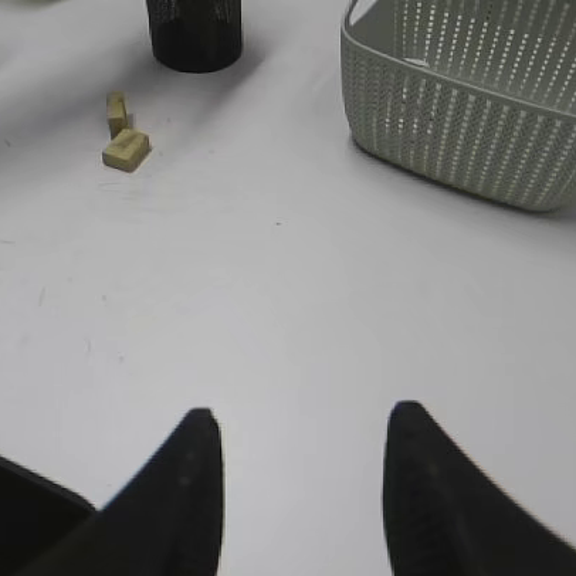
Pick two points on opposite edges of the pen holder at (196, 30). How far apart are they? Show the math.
Real size ≈ 7.5 cm
Edge pixels: (151, 36), (241, 36)
Apparent size = 241 - 151 = 90 px
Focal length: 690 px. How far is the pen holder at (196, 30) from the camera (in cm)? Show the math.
Distance from the camera = focal length · real size / apparent size = 690 · 7.5 / 90 = 57.5 cm
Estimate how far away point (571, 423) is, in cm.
38.9
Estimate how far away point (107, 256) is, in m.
0.451
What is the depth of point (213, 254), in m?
0.457
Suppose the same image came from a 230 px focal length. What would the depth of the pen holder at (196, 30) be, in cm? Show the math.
Distance from the camera = focal length · real size / apparent size = 230 · 7.5 / 90 = 19.2 cm
